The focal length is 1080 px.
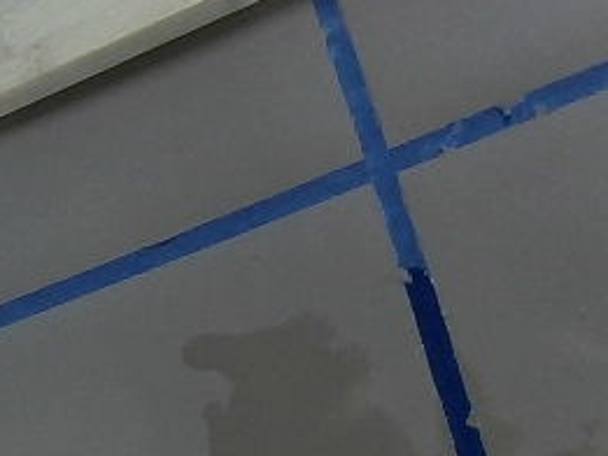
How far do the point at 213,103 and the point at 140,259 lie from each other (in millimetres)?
70

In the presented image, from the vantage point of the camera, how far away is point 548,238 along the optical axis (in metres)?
0.389

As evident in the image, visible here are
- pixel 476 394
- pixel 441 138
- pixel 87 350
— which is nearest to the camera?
pixel 476 394

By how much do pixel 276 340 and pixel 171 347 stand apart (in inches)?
1.78

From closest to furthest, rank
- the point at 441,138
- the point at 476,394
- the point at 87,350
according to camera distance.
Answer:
1. the point at 476,394
2. the point at 441,138
3. the point at 87,350

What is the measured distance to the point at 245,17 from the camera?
1.476 feet

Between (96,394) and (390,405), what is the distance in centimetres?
12.5

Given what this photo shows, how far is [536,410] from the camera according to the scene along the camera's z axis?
1.239 ft

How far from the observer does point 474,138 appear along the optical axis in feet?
1.333

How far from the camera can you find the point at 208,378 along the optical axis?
1.386 ft

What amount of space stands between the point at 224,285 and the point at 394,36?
11.7cm

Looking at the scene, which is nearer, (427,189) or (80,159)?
(427,189)

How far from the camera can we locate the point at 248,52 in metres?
0.446

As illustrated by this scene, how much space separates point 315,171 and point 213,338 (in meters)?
0.077

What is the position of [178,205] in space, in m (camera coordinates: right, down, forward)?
(-0.051, -0.009, 0.442)

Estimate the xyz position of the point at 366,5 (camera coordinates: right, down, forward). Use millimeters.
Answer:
(24, -86, 432)

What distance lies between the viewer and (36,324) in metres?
0.454

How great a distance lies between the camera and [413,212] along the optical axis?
408 mm

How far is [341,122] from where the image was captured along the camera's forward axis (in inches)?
16.76

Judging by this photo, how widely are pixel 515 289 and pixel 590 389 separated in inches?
1.74

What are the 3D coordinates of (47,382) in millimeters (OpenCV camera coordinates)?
(-108, 65, 446)

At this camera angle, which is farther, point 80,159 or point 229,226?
point 80,159

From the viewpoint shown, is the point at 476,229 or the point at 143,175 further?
the point at 143,175
